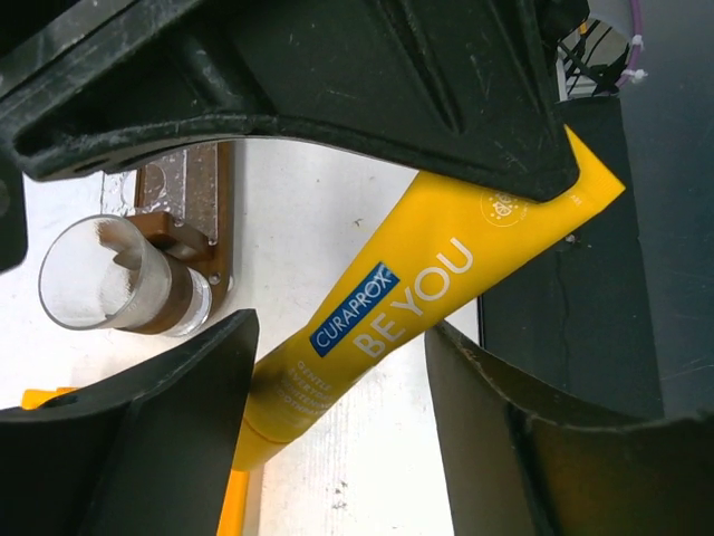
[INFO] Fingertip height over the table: 24 centimeters.
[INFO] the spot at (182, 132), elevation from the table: 32 centimeters.
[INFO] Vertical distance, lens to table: 39 centimeters.
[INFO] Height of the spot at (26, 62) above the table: 34 centimeters.
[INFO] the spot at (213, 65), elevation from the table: 32 centimeters.
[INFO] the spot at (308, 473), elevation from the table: 0 centimeters.
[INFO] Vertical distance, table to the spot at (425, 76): 31 centimeters.
